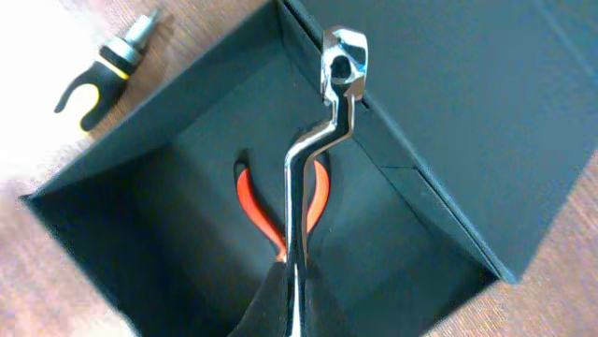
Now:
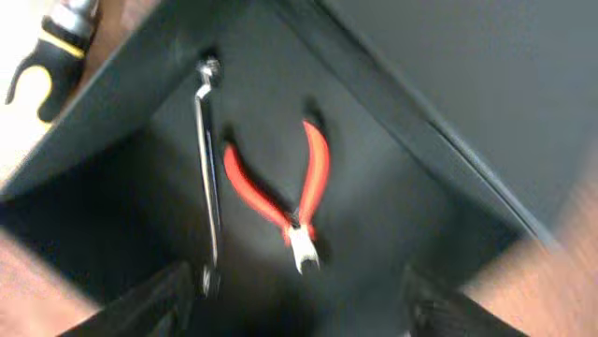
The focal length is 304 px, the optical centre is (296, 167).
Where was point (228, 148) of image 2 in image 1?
[243, 171]
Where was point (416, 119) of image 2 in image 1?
[405, 165]
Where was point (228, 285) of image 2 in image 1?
[222, 299]
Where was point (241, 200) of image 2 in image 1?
[245, 220]
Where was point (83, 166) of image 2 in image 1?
[113, 172]
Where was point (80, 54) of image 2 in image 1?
[125, 77]
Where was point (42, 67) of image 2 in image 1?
[93, 85]
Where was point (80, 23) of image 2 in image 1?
[132, 53]
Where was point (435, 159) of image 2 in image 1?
[420, 201]
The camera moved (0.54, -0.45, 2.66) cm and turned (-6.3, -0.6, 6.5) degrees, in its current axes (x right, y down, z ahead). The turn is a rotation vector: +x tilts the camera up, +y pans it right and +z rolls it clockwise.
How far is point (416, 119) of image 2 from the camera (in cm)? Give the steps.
Match in image 1: (405, 165)
Lens distortion: small
Corrected for the turn = (405, 165) rotated by (6.3, 0.6, -6.5) degrees = (407, 119)
Shift in x = 407 - 416 = -9 px, too small to triangulate
Depth ~ 14.4 cm
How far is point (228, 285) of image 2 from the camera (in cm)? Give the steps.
Match in image 1: (222, 299)
Lens distortion: small
Corrected for the turn = (222, 299) rotated by (6.3, 0.6, -6.5) degrees = (241, 268)
Shift in y = 268 - 285 = -17 px
Pixels from centre = 268 - 167 = 101 px
Depth = (focal length * move down - pixels from centre * move ahead) / shift = (304 * (-0.45) - 101 * 2.66) / (-17) = (-136.8 - 268.66) / (-17) = -405.46 / (-17) = 23.9 cm
